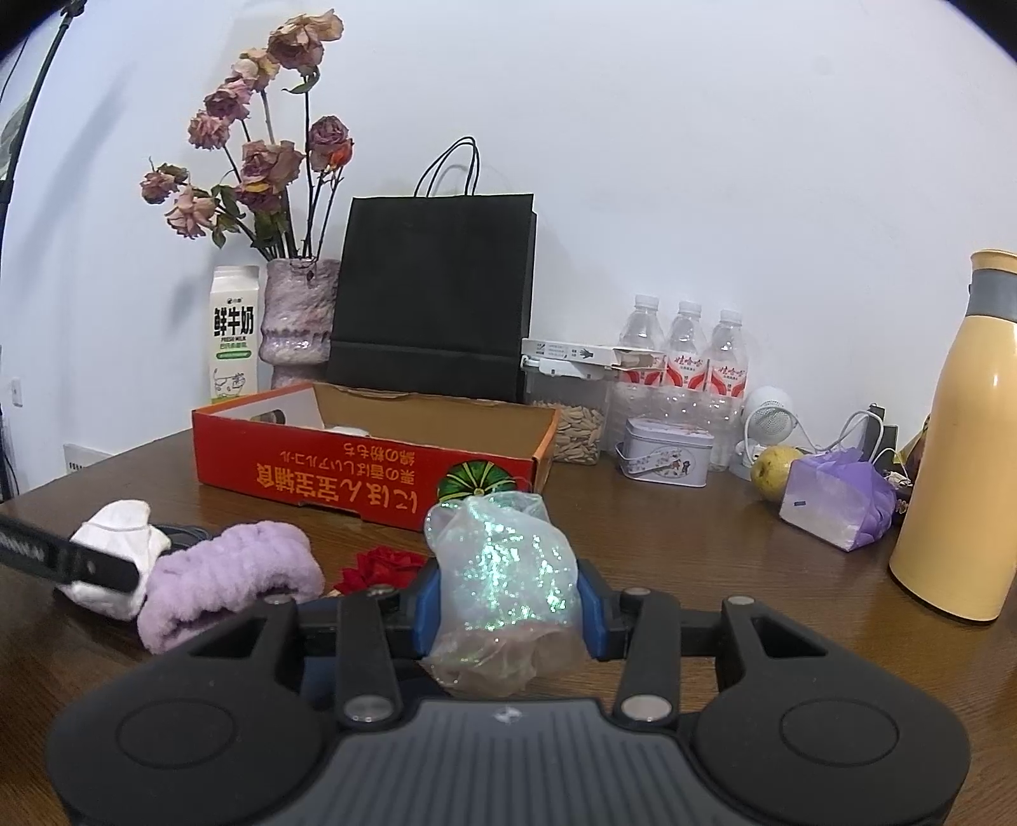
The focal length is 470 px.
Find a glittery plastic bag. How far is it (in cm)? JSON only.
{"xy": [501, 572], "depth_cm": 12.3}
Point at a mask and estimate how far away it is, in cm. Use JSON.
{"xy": [117, 546], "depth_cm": 18.3}
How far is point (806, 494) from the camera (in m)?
0.413
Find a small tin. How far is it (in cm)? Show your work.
Location: (668, 451)
Opposite edges: (617, 445), (710, 458)
Size in pixels = sqrt((710 - 617)^2 + (458 - 445)^2) = 94 px
Physical size ≈ 11.5 cm
Distance = focal length * physical size / size in pixels = 470 * 11.5 / 94 = 57.5 cm
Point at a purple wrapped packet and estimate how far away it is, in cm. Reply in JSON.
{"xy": [833, 501], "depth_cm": 38.7}
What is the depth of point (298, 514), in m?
0.358
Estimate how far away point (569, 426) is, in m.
0.568
